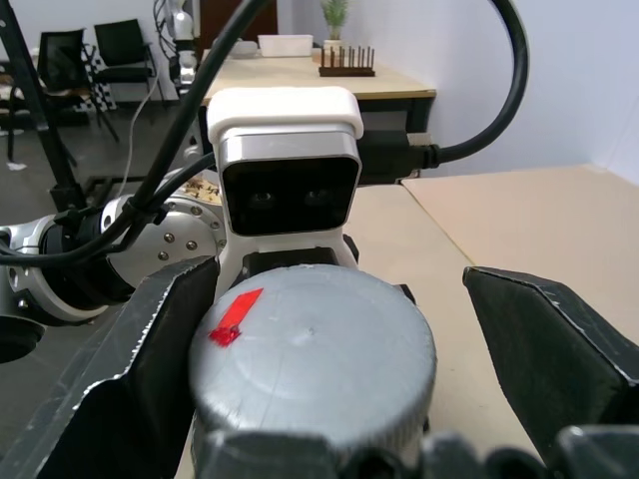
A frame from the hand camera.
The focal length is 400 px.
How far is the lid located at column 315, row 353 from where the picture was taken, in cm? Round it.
7 centimetres
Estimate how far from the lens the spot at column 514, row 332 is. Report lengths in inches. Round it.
3 inches
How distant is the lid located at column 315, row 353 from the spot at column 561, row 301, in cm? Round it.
5 centimetres
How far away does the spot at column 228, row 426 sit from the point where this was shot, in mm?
64 millimetres
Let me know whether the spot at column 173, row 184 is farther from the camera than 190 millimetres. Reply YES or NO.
NO
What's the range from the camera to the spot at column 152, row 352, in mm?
60 millimetres
